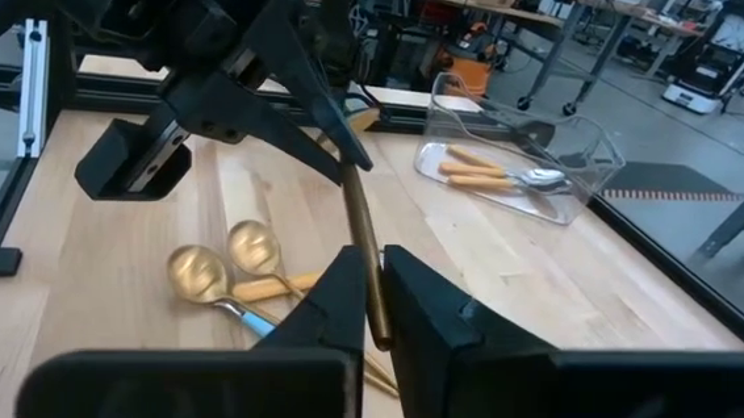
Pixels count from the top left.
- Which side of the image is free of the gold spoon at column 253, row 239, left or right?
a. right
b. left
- a.
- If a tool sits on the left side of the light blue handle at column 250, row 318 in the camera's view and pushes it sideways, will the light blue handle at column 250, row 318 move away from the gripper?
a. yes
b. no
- b.
